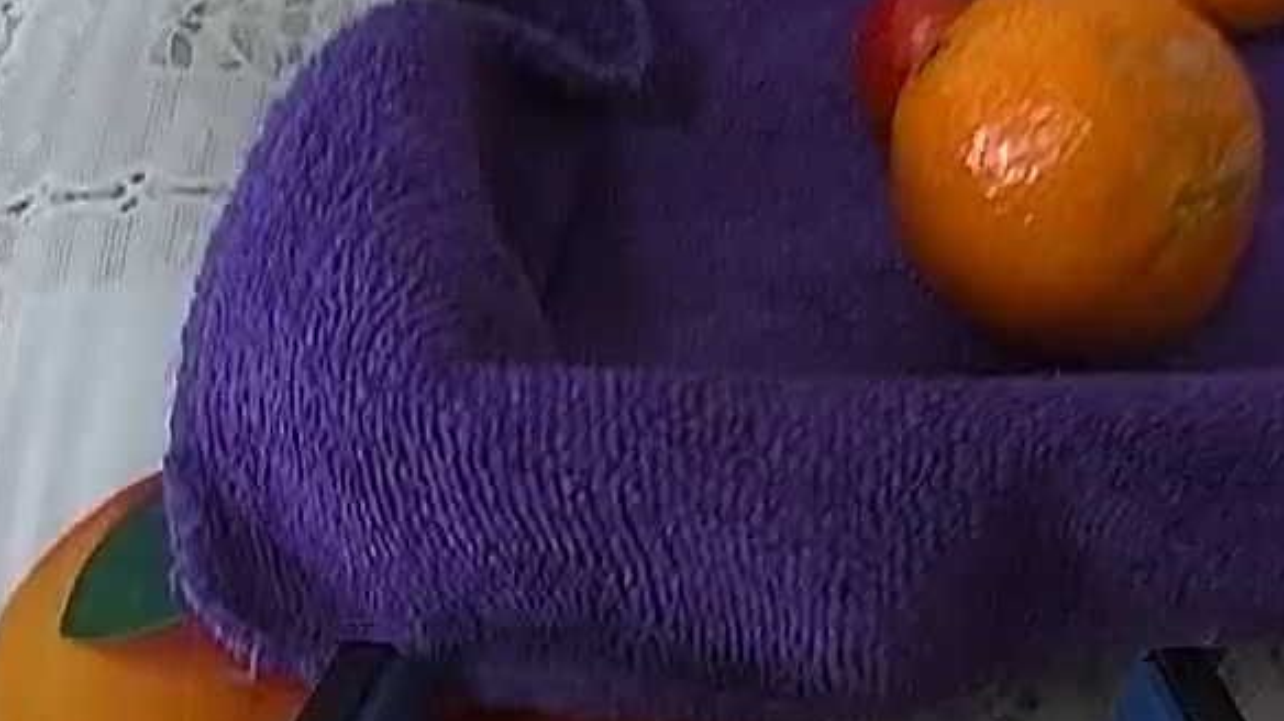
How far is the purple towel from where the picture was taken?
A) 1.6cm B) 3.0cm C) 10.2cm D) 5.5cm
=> C
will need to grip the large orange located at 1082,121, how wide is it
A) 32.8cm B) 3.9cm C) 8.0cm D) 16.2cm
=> B
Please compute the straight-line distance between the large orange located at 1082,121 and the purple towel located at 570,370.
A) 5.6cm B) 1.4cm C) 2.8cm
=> A
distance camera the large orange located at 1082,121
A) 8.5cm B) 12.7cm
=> B
